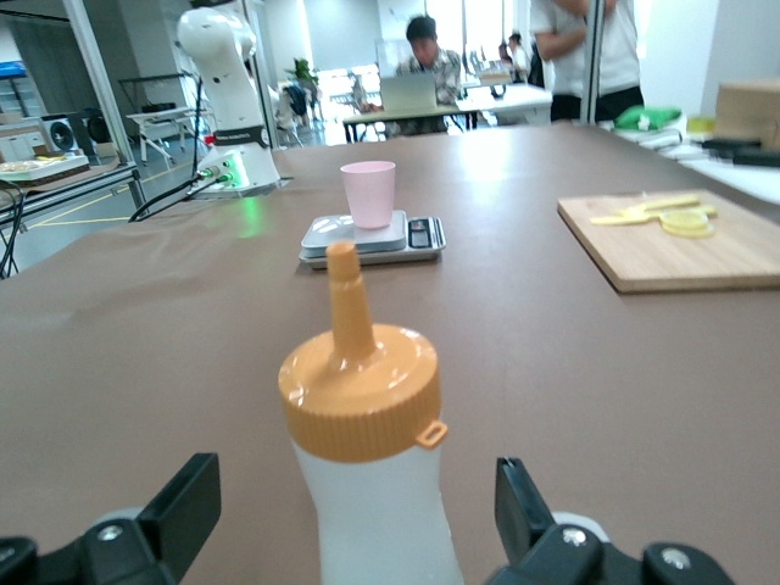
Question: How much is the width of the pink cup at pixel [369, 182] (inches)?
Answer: approx. 2.6 inches

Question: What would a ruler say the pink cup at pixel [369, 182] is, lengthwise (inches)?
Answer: approx. 3.9 inches

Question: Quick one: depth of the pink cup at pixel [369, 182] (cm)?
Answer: approx. 63.3 centimeters

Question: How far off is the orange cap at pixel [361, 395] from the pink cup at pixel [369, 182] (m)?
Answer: approx. 0.529 meters

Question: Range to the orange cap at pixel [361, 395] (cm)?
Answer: approx. 13.5 centimeters

